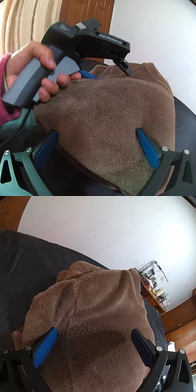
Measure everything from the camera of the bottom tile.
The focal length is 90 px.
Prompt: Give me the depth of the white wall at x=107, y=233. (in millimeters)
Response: It's roughly 1124 millimeters from the lens.

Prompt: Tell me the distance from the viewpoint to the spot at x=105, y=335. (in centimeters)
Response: The camera is 11 centimeters from the spot at x=105, y=335.

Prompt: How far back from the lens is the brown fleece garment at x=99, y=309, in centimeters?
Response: Roughly 13 centimeters from the viewpoint.

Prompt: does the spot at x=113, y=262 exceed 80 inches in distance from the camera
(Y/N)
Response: N

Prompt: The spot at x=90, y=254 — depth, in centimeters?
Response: Approximately 138 centimeters.

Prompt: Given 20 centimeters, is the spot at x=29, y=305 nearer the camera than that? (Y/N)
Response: Y

